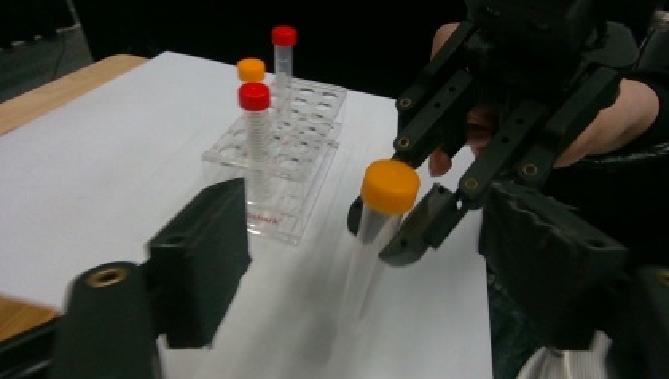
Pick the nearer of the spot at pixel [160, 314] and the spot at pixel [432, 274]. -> The spot at pixel [160, 314] is nearer the lens.
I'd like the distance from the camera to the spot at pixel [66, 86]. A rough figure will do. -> Looks like 486 millimetres.
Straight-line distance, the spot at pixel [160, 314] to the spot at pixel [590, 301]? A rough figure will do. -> Estimated: 86 millimetres.
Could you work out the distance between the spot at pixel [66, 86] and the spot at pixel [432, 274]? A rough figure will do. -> It's about 548 millimetres.
